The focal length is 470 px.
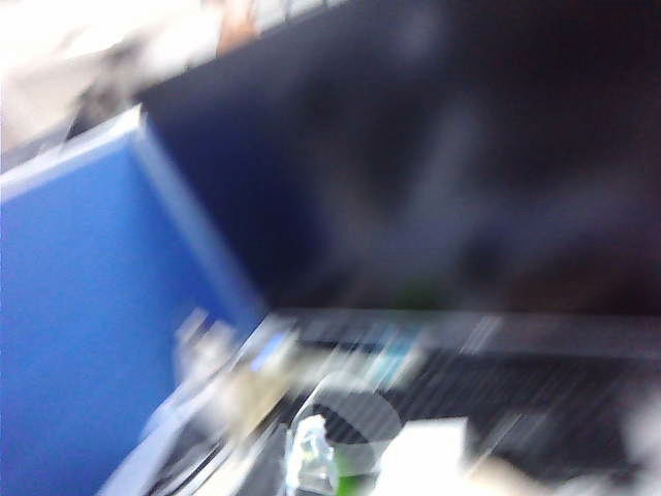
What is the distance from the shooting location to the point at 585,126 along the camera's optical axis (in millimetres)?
316

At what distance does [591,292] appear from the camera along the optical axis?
393mm

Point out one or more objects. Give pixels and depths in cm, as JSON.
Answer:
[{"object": "monitor", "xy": [433, 154], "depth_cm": 38.4}, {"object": "blue partition", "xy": [93, 310], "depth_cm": 66.9}]

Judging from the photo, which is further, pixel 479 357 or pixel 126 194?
pixel 126 194

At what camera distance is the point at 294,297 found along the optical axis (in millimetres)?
605

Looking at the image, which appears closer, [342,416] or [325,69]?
[325,69]

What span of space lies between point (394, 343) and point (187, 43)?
2.796m

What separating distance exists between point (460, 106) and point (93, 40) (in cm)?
306.0

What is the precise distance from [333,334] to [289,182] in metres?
0.288

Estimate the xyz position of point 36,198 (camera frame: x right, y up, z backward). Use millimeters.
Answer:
(-386, 61, -609)

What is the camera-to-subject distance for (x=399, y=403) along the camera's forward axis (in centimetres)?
55.2

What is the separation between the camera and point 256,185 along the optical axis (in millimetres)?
509

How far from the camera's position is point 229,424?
689 millimetres

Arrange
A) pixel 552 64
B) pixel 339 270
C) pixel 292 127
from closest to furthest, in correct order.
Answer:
1. pixel 552 64
2. pixel 292 127
3. pixel 339 270

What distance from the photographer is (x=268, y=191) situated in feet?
1.669

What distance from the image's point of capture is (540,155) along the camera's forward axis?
343 millimetres

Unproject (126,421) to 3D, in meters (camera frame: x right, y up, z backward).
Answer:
(-0.311, -0.259, -0.701)

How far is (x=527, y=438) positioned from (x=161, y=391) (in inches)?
21.69
